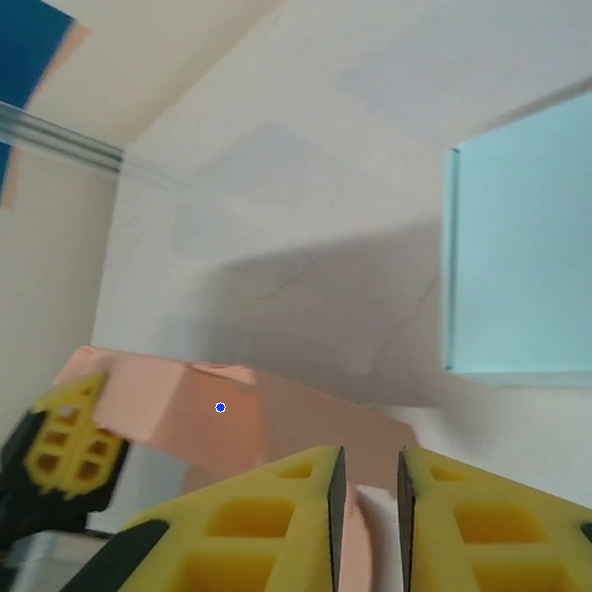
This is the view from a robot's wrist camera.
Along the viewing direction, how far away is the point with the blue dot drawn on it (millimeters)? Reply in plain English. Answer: Looking through the camera, the point with the blue dot drawn on it is about 203 mm away.
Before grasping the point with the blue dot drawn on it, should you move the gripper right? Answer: No.
